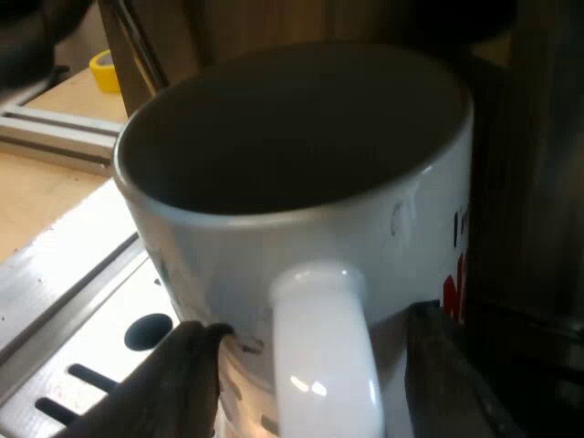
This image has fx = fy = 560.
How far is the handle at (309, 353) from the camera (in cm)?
8.7
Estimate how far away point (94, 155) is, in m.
0.440
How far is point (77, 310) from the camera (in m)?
0.240
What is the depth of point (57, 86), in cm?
59.1
